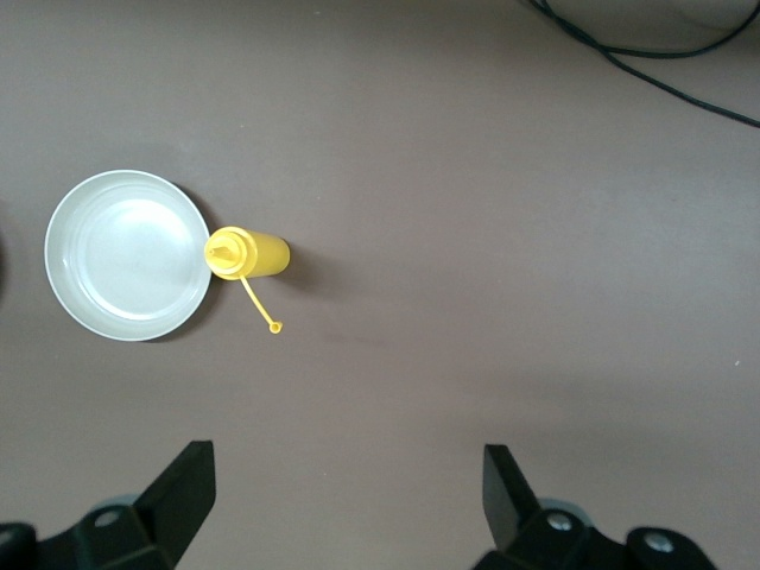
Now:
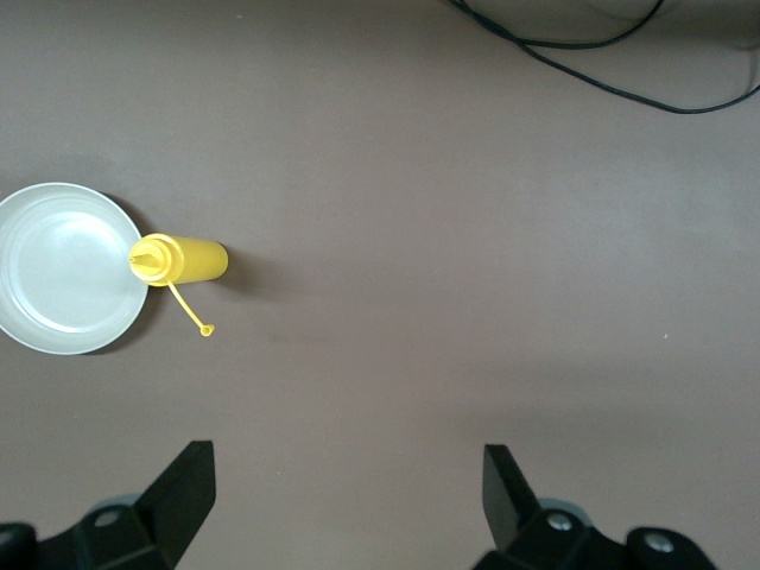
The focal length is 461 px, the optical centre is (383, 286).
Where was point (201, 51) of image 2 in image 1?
[277, 46]
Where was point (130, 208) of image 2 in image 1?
[196, 199]
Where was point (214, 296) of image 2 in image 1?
[274, 291]
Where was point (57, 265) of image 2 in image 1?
[122, 251]
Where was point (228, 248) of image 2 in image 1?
[291, 244]
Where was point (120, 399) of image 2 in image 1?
[174, 388]
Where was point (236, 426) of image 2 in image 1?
[287, 424]
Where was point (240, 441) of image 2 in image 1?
[289, 438]
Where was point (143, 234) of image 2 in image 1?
[210, 226]
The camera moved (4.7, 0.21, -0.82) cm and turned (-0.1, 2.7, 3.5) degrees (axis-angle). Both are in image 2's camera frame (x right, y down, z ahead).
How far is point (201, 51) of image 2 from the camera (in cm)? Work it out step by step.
Same point in image 1: (277, 46)
Lens distortion: small
Without the rotation = (277, 46) rotated by (0.1, -2.7, -3.5) degrees = (239, 50)
Parallax in x = 239 - 201 = 38 px
Pixels from centre = 239 - 383 = -144 px
Depth = (focal length × move right - pixels from centre × move ahead) / parallax = (461 × 4.7 - (-144) × (-0.82)) / 38 = (2166.7 - 118.08) / 38 = 2048.62 / 38 = 53.9 cm
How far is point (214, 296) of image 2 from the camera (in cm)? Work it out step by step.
Same point in image 1: (274, 291)
Lens distortion: small
Without the rotation = (274, 291) rotated by (0.1, -2.7, -3.5) degrees = (251, 298)
Parallax in x = 251 - 214 = 37 px
Pixels from centre = 251 - 383 = -132 px
Depth = (focal length × move right - pixels from centre × move ahead) / parallax = (461 × 4.7 - (-132) × (-0.82)) / 37 = (2166.7 - 108.24) / 37 = 2058.46 / 37 = 55.6 cm
